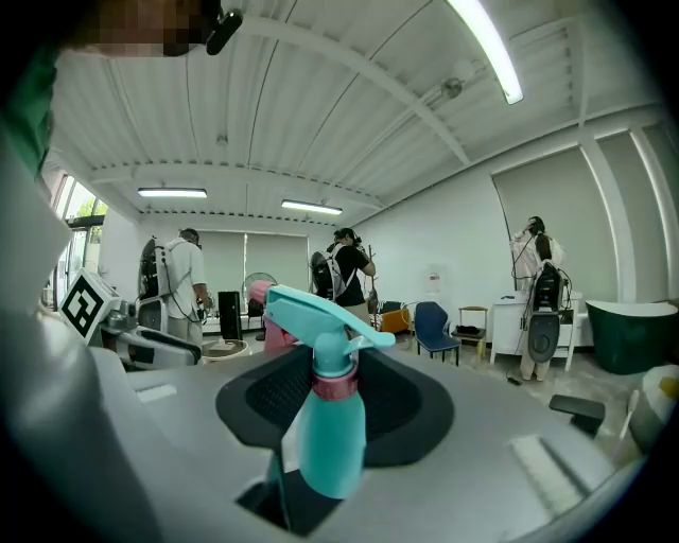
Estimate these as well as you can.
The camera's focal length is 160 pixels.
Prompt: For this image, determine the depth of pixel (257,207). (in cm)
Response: 310.9cm

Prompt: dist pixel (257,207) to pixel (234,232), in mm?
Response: 947mm

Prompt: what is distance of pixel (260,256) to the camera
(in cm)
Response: 371.0cm

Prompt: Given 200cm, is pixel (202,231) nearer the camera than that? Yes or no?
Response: No

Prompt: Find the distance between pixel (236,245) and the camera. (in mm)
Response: 3454mm

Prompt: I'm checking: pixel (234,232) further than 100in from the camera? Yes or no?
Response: Yes

